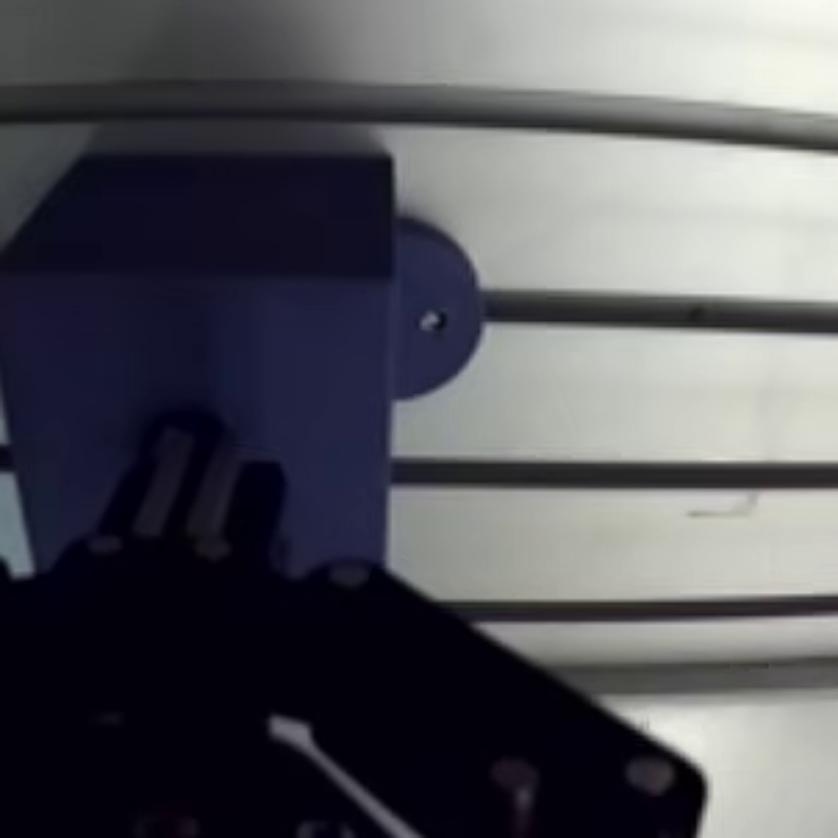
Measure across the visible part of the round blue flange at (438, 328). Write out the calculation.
Real size ≈ 3.8 cm
Edge pixels: (438, 231), (438, 387)
Apparent size = 387 − 231 = 156 px
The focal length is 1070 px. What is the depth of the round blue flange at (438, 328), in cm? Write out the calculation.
Depth = focal length × real size / apparent size = 1070 × 3.8 / 156 = 26.1 cm
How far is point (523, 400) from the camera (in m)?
0.28
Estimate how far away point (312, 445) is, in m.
0.20
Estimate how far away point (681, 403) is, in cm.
27.6
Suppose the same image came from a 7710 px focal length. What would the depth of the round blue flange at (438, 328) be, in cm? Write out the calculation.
Depth = focal length × real size / apparent size = 7710 × 3.8 / 156 = 187.8 cm
